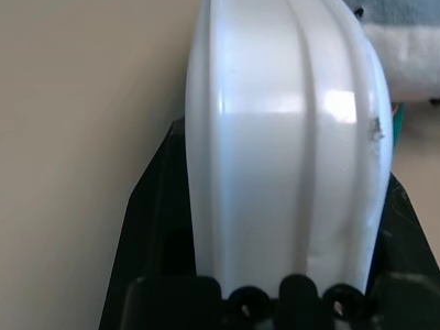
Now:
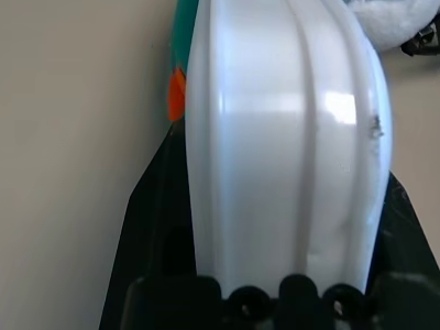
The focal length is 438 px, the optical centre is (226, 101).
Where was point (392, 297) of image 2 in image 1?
on the gripper
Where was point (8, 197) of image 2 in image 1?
[15, 209]
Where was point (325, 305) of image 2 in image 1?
on the gripper
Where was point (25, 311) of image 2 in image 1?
out of view
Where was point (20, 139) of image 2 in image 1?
[39, 149]
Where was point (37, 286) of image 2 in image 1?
[28, 312]
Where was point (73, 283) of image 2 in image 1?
[66, 315]
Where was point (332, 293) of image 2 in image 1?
on the gripper
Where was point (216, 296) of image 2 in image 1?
on the gripper
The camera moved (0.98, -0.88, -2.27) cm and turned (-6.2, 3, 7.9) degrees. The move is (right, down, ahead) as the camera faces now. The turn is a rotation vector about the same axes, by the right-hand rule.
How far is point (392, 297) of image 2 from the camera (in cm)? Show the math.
Match in image 1: it moves with the camera, so can't triangulate
Depth: about 6.3 cm
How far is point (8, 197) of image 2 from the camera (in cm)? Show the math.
Match in image 1: (15, 209)
Lens distortion: small
Without the rotation = (15, 209) rotated by (6.2, -3, -7.9) degrees = (5, 191)
Parallax in y = 191 - 197 = -6 px, too small to triangulate
Depth: about 33.4 cm
